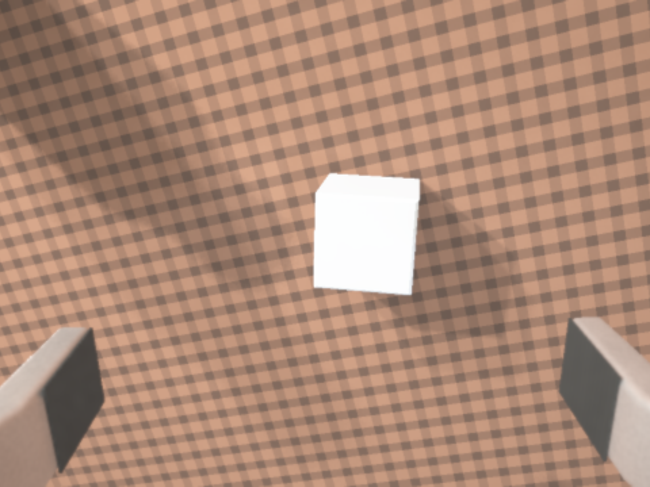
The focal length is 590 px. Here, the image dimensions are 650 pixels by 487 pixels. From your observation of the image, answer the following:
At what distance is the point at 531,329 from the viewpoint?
227 millimetres

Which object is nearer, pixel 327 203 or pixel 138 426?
pixel 327 203

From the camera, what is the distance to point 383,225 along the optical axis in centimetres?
18.9

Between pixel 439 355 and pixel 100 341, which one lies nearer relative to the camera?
pixel 439 355

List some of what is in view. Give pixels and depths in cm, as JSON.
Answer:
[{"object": "block", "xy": [366, 233], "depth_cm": 19.1}]

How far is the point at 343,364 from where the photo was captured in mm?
244

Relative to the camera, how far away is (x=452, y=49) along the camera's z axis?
20.0cm

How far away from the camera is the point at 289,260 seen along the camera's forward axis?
233 millimetres

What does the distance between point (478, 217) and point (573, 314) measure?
0.053m

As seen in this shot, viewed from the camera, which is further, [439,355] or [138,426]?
[138,426]

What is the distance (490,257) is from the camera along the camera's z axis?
0.220 metres

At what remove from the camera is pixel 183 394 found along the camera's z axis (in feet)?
0.854

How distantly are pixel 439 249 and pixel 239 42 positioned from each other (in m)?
0.104

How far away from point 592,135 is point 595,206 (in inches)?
0.99

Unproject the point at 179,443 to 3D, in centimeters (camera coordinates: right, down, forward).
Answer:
(-6.5, 9.0, 26.9)

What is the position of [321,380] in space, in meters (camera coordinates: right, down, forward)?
(-0.001, 0.057, 0.248)

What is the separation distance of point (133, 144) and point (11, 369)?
0.408 feet

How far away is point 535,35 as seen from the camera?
0.639 ft
